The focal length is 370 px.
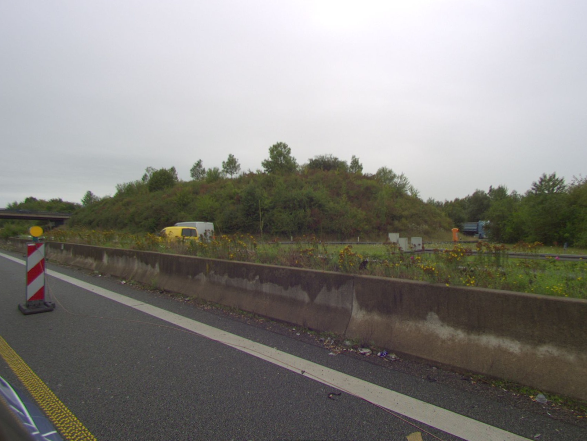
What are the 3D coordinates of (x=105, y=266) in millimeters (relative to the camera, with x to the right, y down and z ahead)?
(-5847, 1389, 11654)

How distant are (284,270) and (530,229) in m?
40.0

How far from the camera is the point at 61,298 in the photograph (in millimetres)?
7745

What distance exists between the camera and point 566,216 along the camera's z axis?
35.0 m

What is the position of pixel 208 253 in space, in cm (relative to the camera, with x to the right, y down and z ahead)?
(-175, 66, 765)

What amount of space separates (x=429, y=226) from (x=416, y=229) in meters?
3.55

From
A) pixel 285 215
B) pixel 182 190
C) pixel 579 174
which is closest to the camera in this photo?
pixel 579 174

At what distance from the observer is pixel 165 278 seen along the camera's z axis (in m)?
8.65

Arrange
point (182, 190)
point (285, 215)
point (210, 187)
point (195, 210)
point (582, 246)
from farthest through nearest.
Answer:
point (182, 190) > point (210, 187) > point (195, 210) > point (285, 215) > point (582, 246)

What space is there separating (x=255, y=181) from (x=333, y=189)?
16466 mm

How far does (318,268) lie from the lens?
245 inches

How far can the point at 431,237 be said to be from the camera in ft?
208

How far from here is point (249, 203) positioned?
190 feet

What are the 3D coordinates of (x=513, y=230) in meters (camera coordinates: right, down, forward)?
(25.84, 1.09, 41.88)

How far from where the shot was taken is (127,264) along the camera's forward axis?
10434mm

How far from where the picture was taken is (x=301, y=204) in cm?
5878

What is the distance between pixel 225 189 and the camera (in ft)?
239

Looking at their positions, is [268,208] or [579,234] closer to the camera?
[579,234]

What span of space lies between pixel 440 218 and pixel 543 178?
3908 centimetres

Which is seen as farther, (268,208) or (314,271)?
(268,208)

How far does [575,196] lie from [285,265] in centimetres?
3924

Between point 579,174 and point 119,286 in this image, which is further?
point 579,174

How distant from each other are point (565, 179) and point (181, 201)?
59.1 metres
